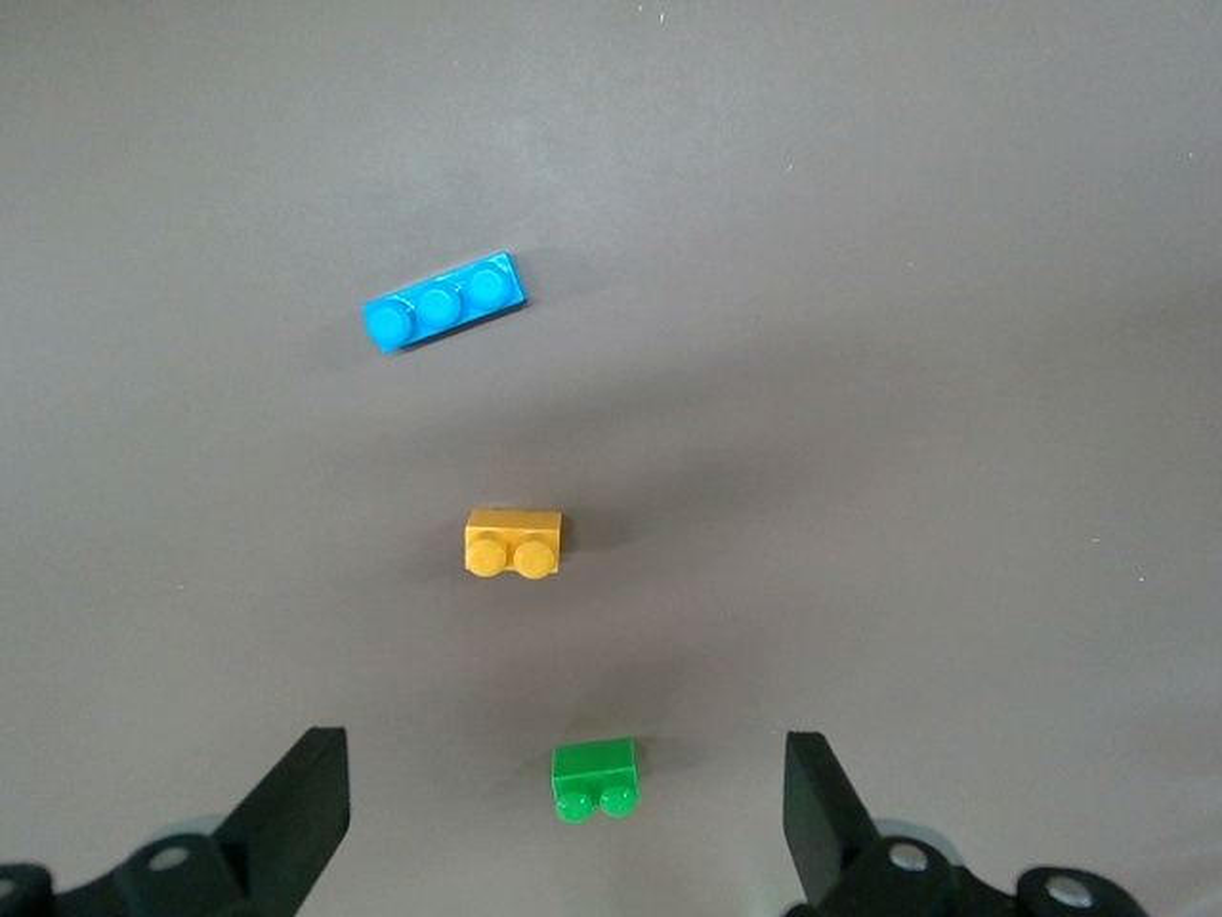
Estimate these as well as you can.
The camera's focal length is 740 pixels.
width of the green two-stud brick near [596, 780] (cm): 6
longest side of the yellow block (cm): 6
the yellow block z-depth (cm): 49
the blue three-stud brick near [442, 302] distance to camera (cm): 44
